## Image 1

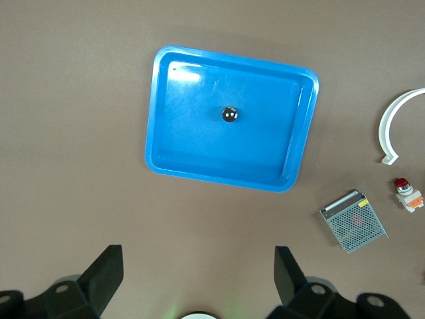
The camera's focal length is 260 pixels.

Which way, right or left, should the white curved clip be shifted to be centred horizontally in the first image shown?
left
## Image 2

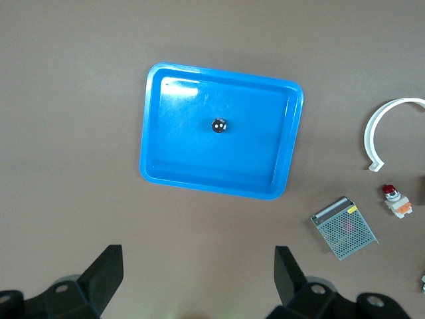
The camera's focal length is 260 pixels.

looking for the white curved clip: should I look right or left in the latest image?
right
